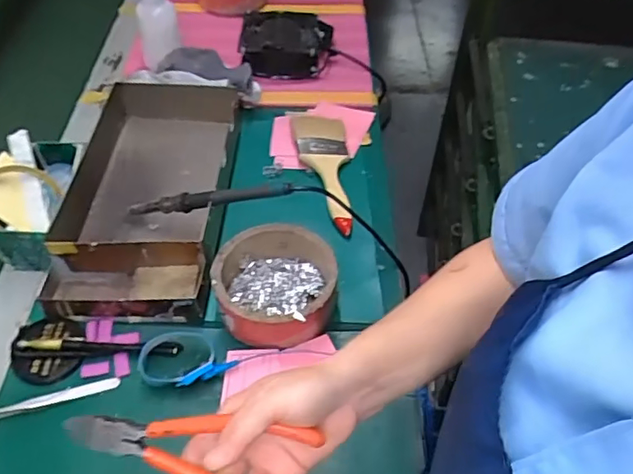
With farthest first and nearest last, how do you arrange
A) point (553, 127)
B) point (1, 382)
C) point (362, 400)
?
point (553, 127), point (1, 382), point (362, 400)

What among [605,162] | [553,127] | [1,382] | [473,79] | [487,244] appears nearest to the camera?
[605,162]

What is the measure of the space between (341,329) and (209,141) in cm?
31.9

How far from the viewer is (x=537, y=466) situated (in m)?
0.23

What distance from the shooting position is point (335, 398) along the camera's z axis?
324mm

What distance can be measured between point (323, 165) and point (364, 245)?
0.448ft

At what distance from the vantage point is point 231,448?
0.30 m

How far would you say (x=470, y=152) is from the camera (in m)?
1.22

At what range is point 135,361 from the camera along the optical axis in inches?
20.84

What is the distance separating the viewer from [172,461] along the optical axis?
32.1 cm

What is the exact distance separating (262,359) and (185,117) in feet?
1.24

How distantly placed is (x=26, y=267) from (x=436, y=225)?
3.546ft

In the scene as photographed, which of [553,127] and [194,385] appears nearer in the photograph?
[194,385]

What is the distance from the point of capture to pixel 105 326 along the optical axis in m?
0.55

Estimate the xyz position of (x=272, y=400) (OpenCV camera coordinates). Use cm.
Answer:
(-2.5, 9.3, 30.9)

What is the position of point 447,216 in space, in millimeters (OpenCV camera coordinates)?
(328, -51, 1381)

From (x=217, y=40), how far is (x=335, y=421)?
772 mm

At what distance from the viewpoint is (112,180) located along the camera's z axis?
673mm

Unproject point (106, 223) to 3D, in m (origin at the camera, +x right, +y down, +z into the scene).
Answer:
(-0.244, -0.016, 0.635)

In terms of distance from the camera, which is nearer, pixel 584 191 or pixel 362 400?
pixel 584 191

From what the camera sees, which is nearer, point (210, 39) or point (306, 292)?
point (306, 292)

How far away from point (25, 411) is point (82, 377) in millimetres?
54

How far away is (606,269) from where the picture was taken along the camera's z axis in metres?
0.24
